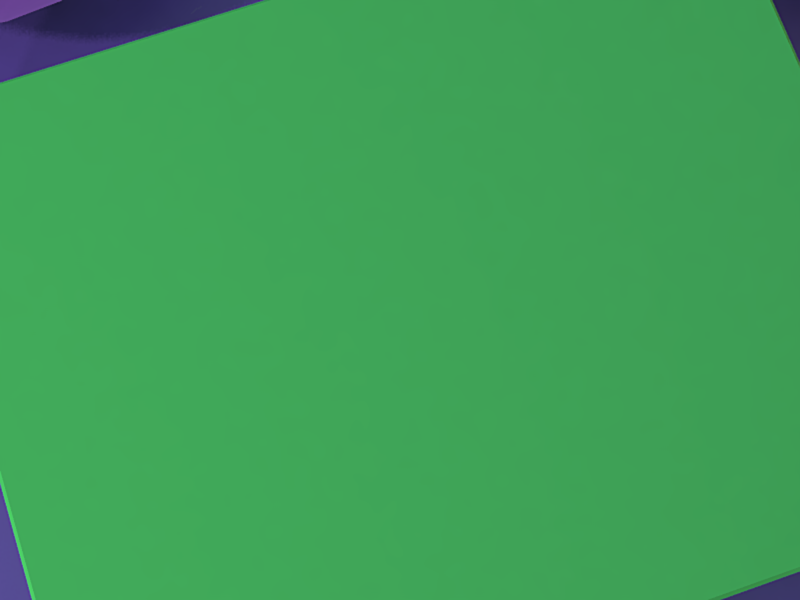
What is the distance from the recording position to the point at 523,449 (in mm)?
274

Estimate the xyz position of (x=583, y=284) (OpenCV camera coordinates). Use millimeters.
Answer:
(37, -3, 282)

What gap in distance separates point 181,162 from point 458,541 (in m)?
0.095

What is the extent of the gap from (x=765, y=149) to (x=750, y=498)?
0.235 ft

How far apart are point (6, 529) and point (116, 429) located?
0.195ft

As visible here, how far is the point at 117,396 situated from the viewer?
27.6 centimetres

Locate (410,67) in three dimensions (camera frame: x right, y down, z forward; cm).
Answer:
(0.2, -4.8, 29.3)

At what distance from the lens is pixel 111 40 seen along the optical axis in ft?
1.133

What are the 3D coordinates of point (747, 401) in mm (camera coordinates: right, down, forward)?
(68, 20, 276)

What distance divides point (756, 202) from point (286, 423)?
105 millimetres

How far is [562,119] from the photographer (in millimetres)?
290

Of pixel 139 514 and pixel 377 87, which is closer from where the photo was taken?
pixel 139 514

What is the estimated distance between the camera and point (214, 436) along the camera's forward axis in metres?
0.274

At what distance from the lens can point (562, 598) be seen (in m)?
0.267

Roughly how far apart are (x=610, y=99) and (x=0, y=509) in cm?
16.3

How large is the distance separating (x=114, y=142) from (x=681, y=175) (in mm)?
116

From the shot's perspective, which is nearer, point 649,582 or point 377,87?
point 649,582

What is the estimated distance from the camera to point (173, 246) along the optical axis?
0.283 meters

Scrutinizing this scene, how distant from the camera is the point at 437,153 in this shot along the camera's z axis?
0.288 metres

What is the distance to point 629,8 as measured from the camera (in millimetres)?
296

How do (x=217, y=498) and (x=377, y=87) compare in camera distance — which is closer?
(x=217, y=498)
